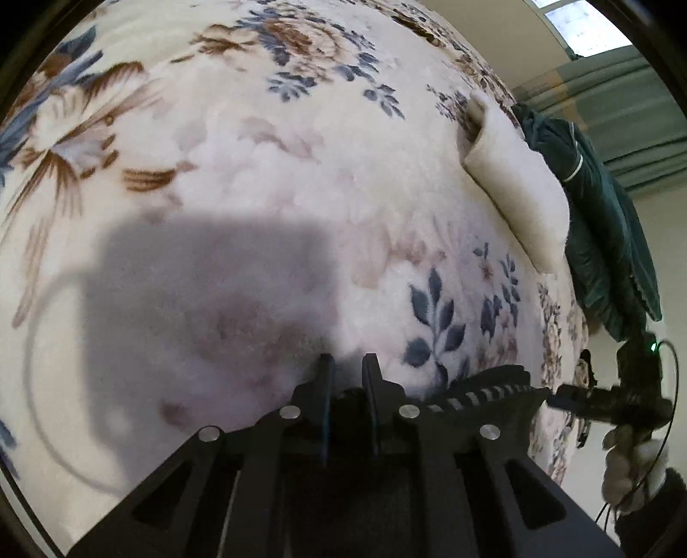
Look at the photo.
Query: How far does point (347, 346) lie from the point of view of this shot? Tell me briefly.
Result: About 12.4 centimetres from the camera.
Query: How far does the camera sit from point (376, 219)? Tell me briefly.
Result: About 14.9 centimetres.
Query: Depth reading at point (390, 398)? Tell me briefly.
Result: Somewhere near 8.7 centimetres.
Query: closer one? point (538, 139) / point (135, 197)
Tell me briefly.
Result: Point (135, 197) is in front.
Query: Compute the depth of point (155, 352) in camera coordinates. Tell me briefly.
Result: Roughly 7.6 centimetres.
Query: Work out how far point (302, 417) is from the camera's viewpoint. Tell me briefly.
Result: It's about 7.5 centimetres away.
